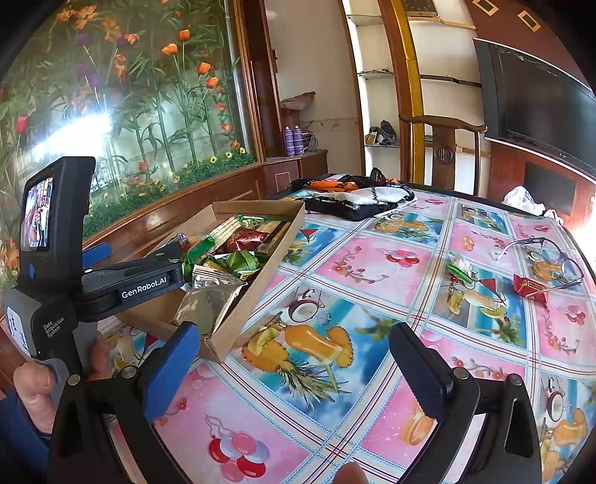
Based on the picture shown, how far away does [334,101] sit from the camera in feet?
4.766

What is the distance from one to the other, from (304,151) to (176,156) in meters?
0.976

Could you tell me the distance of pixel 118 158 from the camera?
2.462 feet

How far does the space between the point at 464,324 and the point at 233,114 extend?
1.544 meters

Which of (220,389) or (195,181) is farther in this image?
(195,181)

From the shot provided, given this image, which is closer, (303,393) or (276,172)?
(303,393)

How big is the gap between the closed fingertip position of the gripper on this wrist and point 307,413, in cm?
8.0

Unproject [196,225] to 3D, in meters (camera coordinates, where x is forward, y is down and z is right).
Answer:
(0.415, -0.062, -0.191)

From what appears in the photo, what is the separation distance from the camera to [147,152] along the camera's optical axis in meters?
0.872

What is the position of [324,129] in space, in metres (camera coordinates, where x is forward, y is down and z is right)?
(1.632, -1.030, 0.245)

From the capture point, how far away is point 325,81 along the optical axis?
4.567ft

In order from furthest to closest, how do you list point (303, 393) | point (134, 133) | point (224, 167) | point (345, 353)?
1. point (224, 167)
2. point (134, 133)
3. point (345, 353)
4. point (303, 393)

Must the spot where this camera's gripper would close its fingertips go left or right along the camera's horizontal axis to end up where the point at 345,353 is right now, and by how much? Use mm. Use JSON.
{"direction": "right", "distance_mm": 43}

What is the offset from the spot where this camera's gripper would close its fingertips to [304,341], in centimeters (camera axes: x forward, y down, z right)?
(7.3, 4.1, 0.8)

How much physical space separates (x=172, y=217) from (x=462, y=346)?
1174mm

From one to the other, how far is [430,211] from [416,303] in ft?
0.975

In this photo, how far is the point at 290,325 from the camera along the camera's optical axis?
0.723ft

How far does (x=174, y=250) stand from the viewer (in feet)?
0.609

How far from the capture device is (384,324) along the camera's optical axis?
203 mm

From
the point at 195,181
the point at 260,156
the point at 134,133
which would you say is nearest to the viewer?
the point at 134,133

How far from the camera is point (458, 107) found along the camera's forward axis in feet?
3.076

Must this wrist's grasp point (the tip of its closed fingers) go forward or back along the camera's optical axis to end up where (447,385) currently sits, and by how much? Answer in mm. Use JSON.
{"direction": "back", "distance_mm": 77}

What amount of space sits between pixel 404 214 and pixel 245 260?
339 millimetres

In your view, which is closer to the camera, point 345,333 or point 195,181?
point 345,333

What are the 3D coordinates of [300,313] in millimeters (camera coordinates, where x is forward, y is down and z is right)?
(234, 59, 6)

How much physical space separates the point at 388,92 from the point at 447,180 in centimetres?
80.0

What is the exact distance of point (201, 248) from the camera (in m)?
0.260
